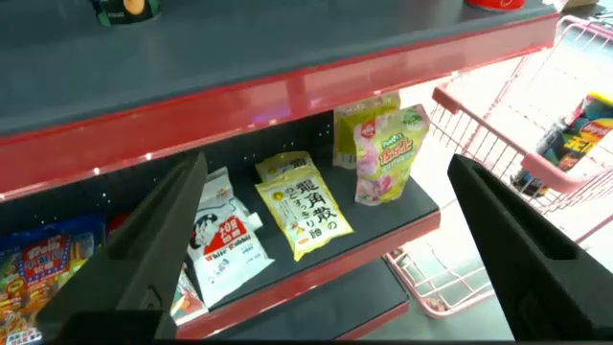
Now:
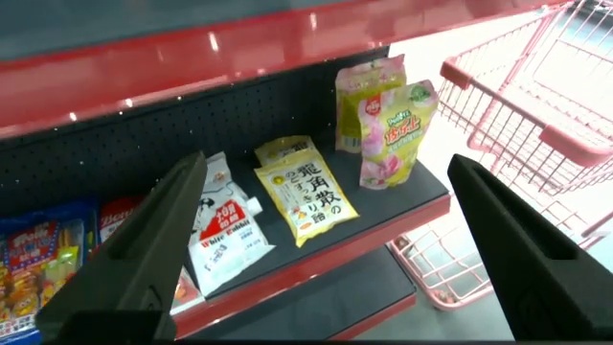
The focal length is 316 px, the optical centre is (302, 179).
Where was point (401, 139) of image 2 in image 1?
[394, 159]
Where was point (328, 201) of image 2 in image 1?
[324, 217]
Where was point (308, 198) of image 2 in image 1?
[306, 214]
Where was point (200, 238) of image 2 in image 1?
[204, 252]
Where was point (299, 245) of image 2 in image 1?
[297, 259]
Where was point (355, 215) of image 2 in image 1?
[350, 230]
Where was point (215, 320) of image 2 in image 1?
[218, 330]
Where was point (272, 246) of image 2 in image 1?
[271, 260]
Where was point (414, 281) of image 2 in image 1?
[407, 289]
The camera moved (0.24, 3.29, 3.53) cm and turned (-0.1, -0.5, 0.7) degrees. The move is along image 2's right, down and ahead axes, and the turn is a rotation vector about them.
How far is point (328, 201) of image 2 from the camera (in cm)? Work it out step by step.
Match in image 1: (324, 217)
Lens distortion: small
Without the rotation = (324, 217) rotated by (0.1, 0.5, -0.7) degrees = (327, 216)
Shift in y = 216 − 201 = 15 px
Pixels from centre = 216 − 179 = 37 px
Depth = (focal length × move down − pixels from centre × move ahead) / shift = (316 × 3.29 − 37 × 3.53) / 15 = (1039.64 − 130.61) / 15 = 909.03 / 15 = 60.6 cm
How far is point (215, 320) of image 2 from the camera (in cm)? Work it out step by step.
Match in image 1: (218, 330)
Lens distortion: small
Without the rotation = (218, 330) rotated by (0.1, 0.5, -0.7) degrees = (223, 330)
Shift in y = 330 − 320 = 10 px
Pixels from centre = 330 − 179 = 151 px
Depth = (focal length × move down − pixels from centre × move ahead) / shift = (316 × 3.29 − 151 × 3.53) / 10 = (1039.64 − 533.03) / 10 = 506.61 / 10 = 50.7 cm
